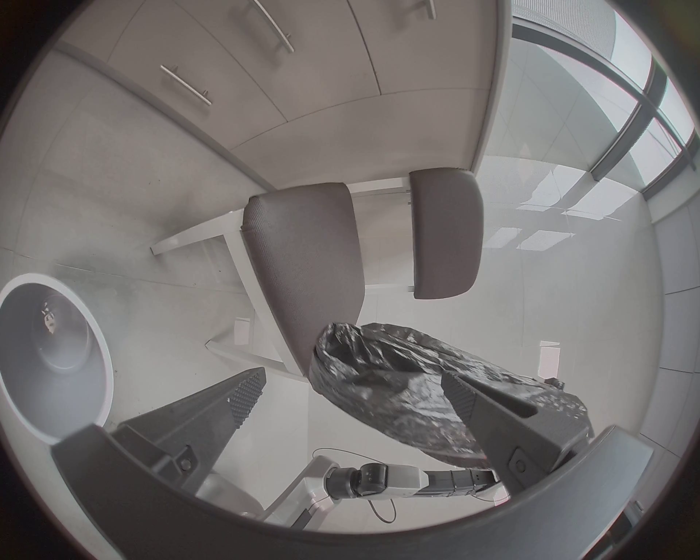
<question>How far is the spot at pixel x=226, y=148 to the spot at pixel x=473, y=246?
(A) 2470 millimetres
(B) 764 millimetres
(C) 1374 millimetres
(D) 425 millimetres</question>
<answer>B</answer>
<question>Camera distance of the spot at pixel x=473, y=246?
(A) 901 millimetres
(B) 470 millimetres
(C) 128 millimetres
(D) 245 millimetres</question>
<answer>B</answer>
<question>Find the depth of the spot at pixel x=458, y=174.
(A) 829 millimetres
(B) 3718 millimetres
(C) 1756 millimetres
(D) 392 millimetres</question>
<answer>D</answer>
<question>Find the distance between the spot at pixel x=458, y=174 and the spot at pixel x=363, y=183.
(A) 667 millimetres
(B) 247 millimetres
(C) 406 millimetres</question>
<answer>B</answer>
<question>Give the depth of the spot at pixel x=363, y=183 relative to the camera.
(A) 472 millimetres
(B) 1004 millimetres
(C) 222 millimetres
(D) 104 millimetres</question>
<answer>A</answer>
